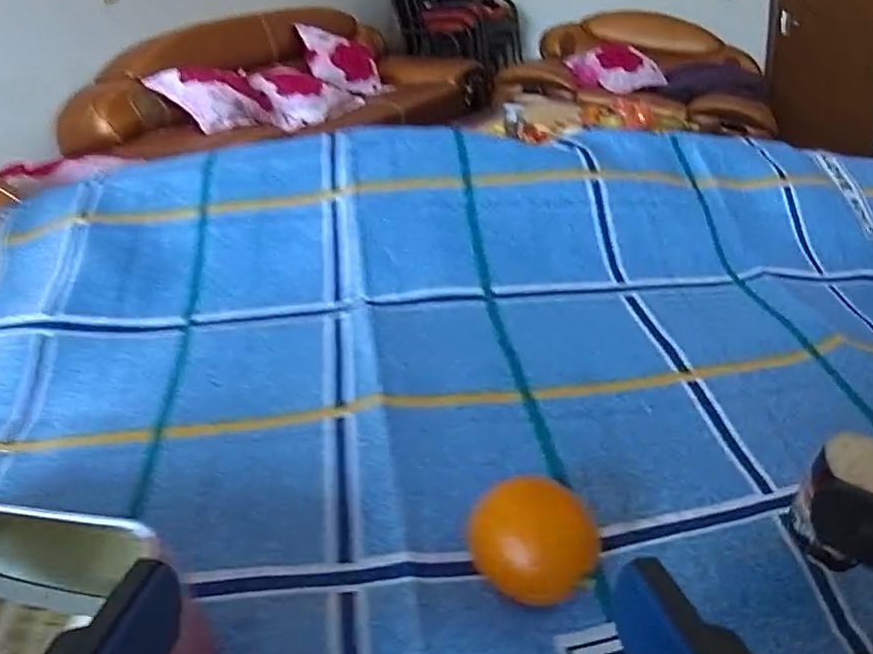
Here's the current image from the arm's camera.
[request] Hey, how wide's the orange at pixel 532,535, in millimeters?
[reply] Looks like 38 millimeters.
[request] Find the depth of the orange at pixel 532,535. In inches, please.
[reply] About 6.4 inches.
